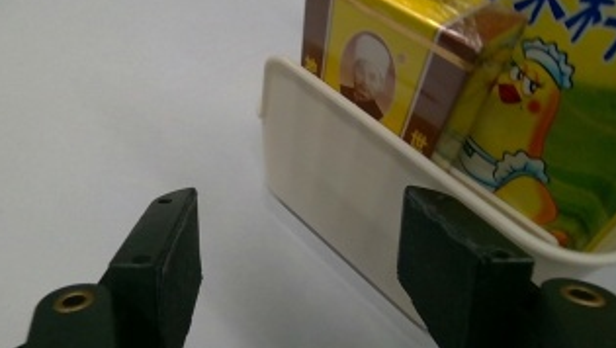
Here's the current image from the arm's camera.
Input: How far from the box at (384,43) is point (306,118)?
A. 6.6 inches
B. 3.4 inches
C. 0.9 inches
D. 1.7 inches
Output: D.
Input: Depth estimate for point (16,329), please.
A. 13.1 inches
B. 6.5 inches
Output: B.
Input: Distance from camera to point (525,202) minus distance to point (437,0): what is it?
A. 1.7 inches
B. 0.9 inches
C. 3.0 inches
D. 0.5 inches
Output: B.
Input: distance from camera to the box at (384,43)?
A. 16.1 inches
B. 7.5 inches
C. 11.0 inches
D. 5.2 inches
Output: D.
